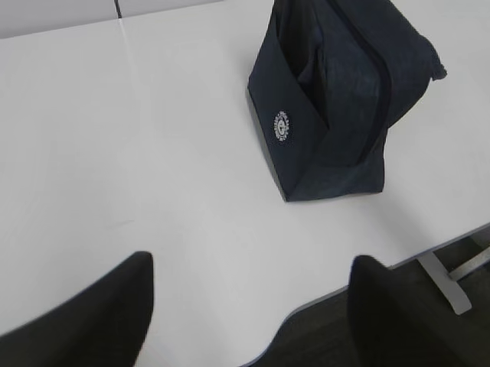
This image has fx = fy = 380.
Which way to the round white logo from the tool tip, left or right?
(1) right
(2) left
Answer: 1
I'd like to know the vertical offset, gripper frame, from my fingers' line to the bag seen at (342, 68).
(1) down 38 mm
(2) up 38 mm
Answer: 2
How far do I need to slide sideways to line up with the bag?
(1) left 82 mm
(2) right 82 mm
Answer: 2
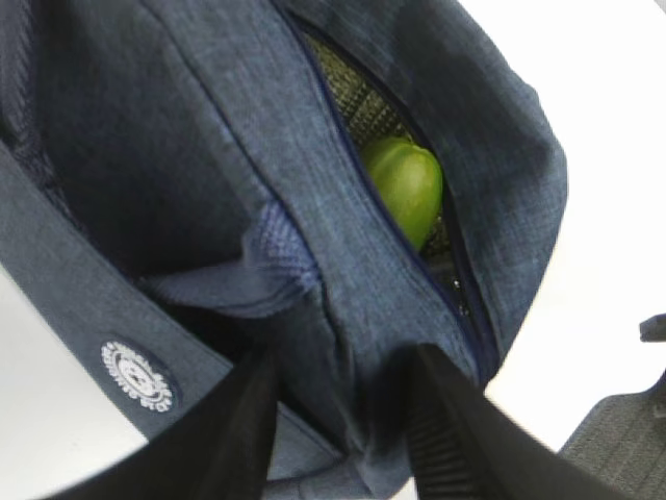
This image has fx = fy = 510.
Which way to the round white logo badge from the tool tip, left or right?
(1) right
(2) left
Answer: 2
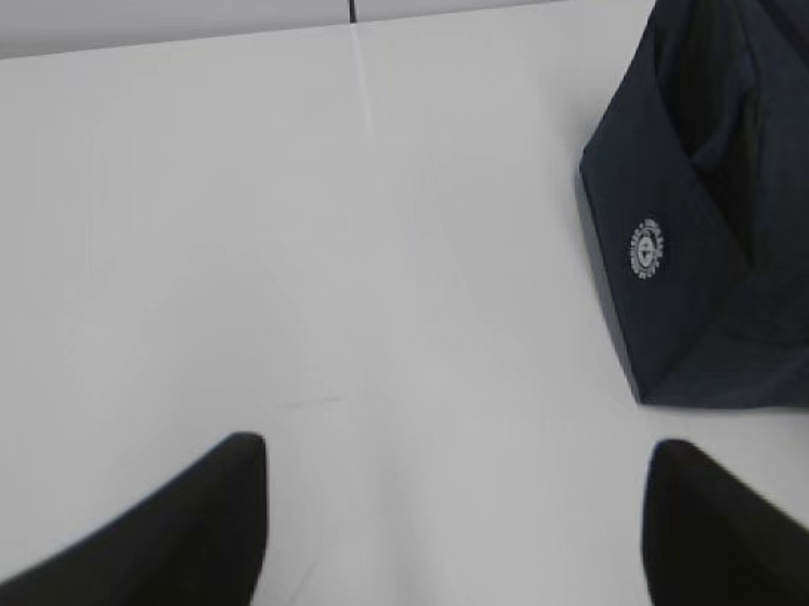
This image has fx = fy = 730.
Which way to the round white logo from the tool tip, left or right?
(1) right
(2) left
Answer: 1
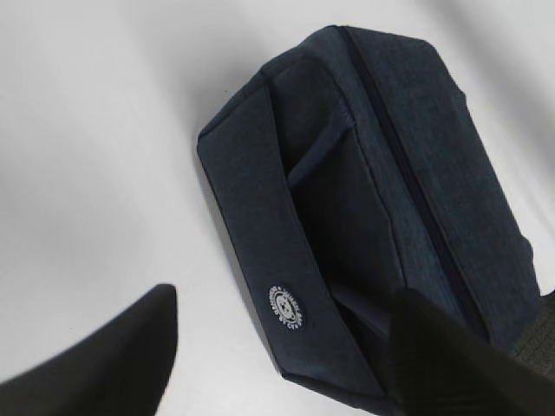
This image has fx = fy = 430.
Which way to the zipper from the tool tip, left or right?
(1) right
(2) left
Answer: 1
